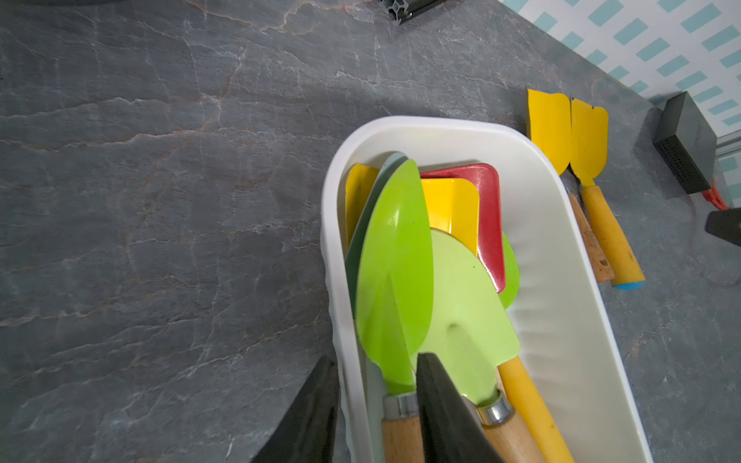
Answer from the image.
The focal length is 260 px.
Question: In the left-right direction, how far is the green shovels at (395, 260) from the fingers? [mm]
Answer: right by 12mm

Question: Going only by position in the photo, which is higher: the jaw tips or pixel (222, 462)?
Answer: the jaw tips

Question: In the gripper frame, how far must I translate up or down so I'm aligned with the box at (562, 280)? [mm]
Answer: down by 28mm

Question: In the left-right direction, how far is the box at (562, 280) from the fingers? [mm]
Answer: right by 135mm

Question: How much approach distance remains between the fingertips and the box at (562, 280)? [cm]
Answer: 8.5cm

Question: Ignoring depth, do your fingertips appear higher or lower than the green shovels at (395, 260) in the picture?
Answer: lower

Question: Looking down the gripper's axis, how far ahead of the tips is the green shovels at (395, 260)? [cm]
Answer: 5.0cm

